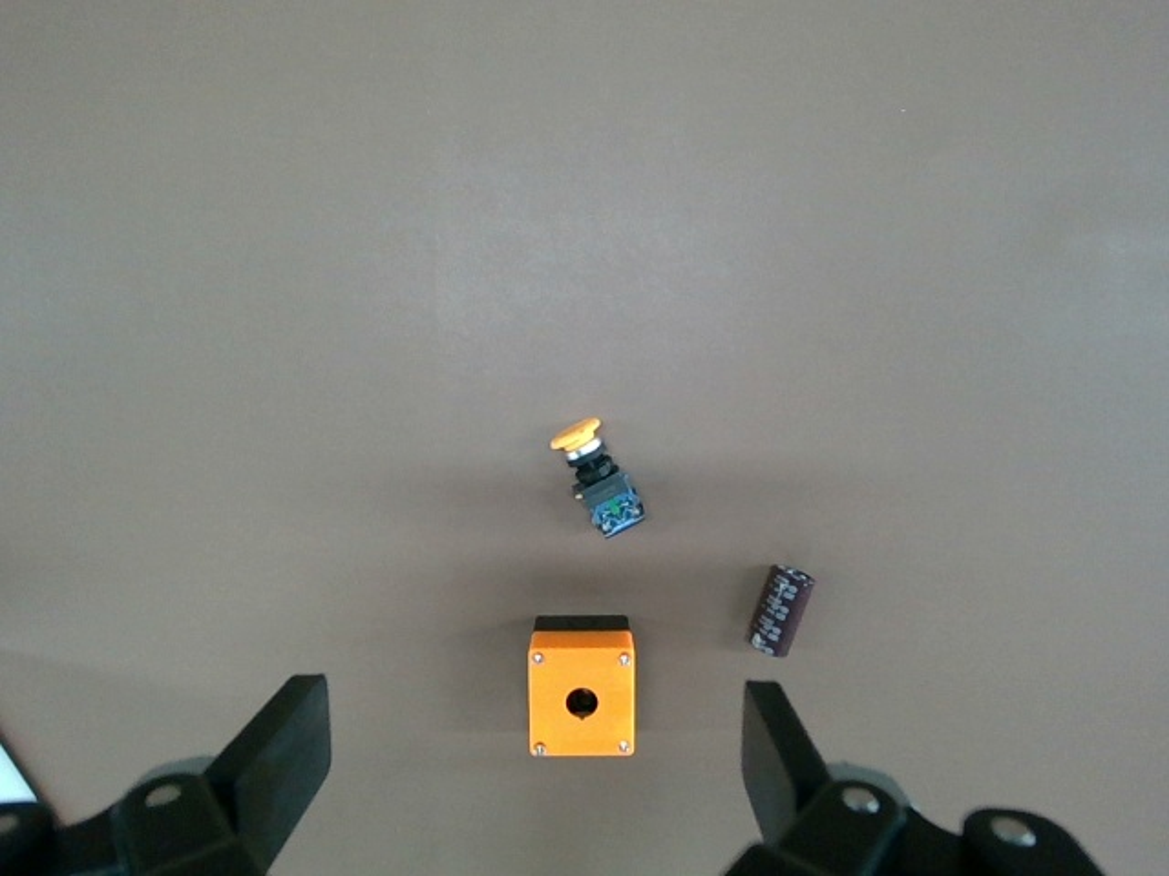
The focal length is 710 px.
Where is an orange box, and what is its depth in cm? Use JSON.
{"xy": [581, 657], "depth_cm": 47.9}
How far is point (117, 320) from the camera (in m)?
0.508
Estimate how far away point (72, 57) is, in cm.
48.6
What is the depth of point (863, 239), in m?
0.502
